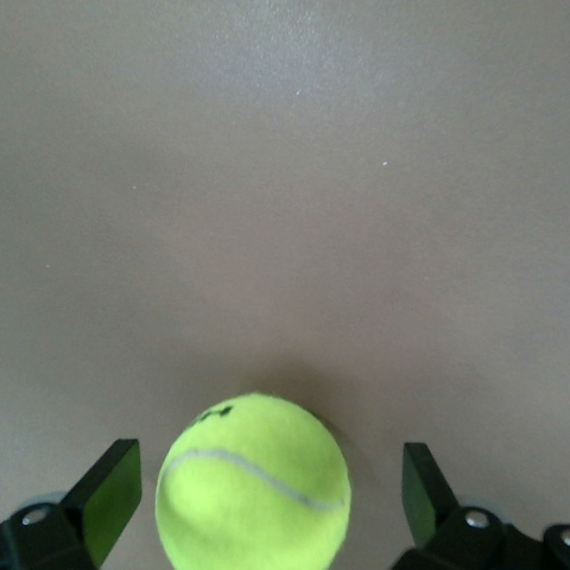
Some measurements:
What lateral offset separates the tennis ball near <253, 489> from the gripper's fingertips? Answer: Left 5mm
